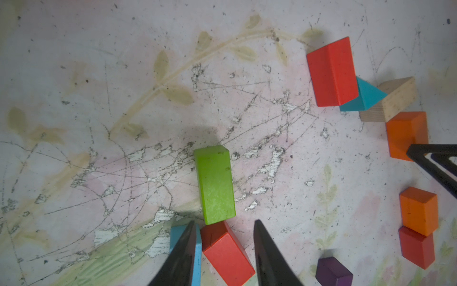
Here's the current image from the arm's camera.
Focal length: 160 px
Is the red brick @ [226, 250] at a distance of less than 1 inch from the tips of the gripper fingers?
no
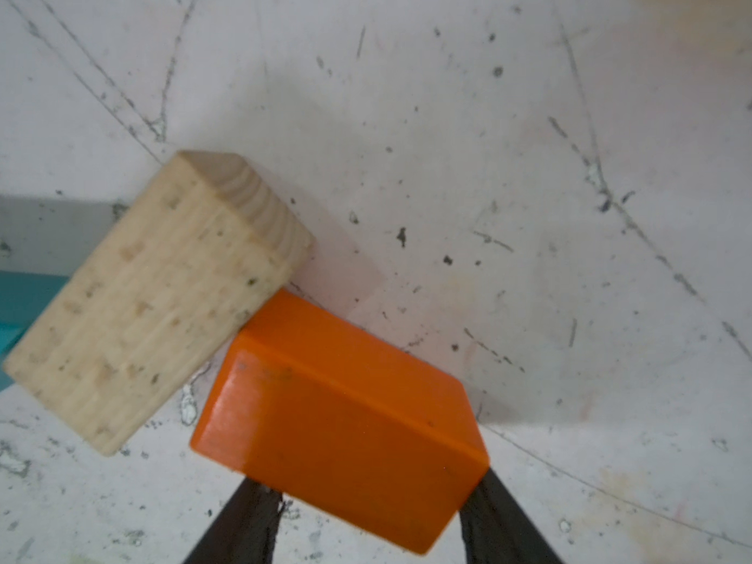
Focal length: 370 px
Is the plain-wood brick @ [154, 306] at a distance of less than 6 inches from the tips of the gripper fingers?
yes
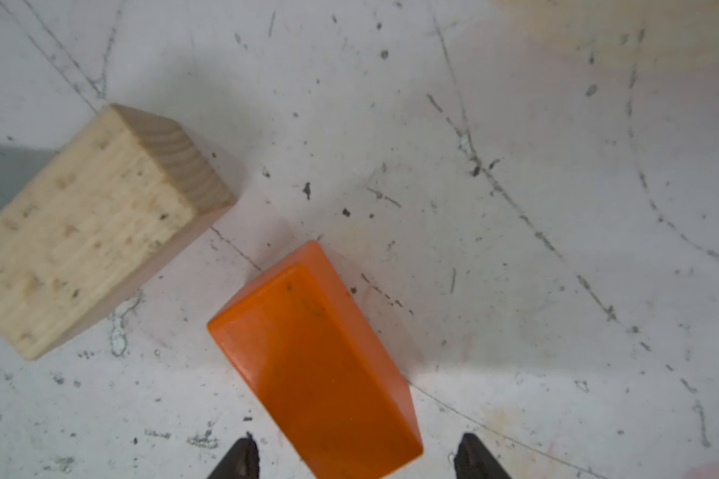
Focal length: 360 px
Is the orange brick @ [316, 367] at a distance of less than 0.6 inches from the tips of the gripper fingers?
no
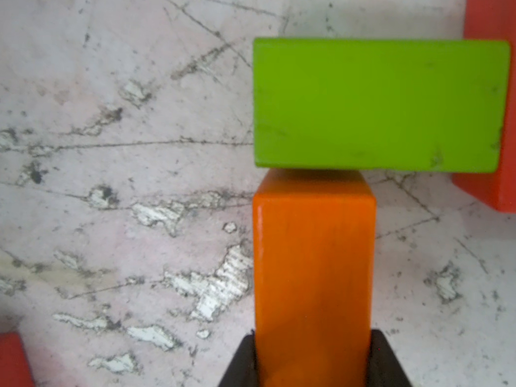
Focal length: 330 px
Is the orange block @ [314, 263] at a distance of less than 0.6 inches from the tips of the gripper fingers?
no
